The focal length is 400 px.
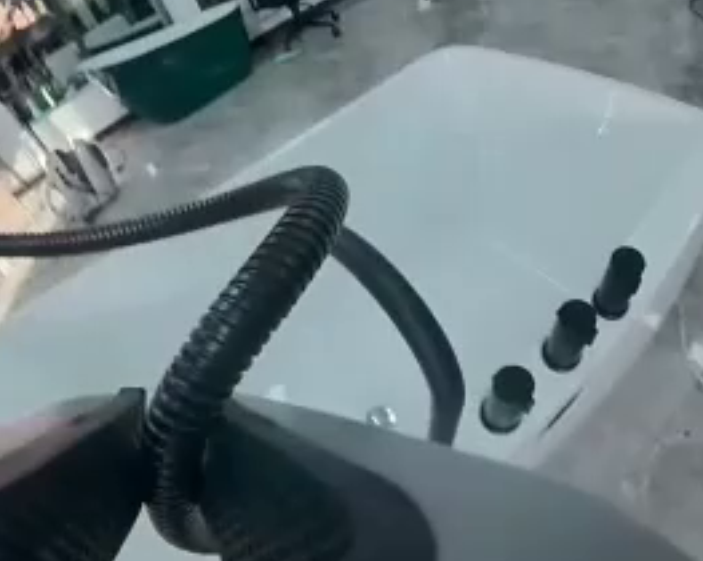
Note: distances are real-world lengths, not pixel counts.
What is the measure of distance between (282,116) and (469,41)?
1.234 metres

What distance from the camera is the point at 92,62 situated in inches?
87.30

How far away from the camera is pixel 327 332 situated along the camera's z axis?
44.87 inches

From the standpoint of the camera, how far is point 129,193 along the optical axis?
213.3 centimetres

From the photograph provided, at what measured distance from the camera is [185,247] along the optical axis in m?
0.889

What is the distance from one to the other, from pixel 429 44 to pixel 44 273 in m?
2.744

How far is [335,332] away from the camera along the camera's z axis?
3.738ft

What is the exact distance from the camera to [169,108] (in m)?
2.511

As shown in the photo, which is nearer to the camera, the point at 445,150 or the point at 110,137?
the point at 445,150

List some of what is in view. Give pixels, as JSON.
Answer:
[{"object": "hose", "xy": [263, 281]}]

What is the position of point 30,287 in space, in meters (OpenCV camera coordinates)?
(-1.696, 0.110, 1.740)

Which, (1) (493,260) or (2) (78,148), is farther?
(2) (78,148)

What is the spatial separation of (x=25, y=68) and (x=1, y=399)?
119.27 inches

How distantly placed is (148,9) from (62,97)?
1.092 meters

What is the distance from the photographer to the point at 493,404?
1.432 feet

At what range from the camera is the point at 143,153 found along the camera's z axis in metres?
2.431

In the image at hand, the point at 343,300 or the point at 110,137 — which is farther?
the point at 110,137

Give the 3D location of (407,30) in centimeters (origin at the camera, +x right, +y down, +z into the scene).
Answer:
(50.1, -166.3, 261.8)
